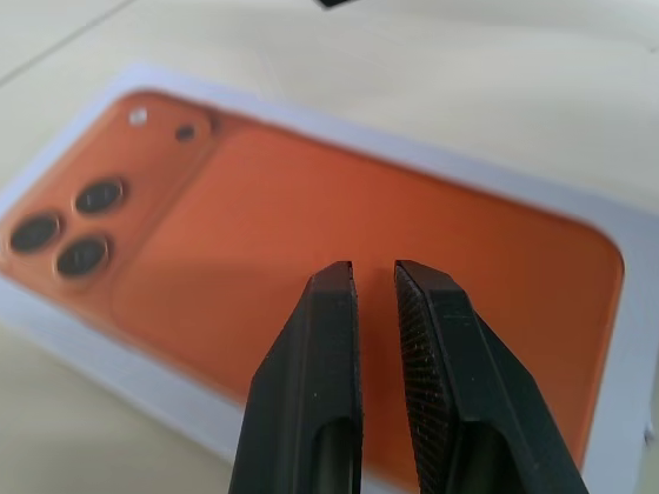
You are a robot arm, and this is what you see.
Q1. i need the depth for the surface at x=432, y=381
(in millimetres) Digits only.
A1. 66

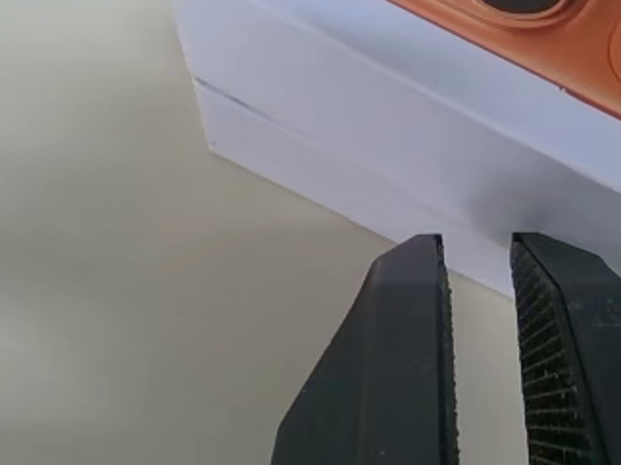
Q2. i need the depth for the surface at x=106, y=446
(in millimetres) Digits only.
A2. 120

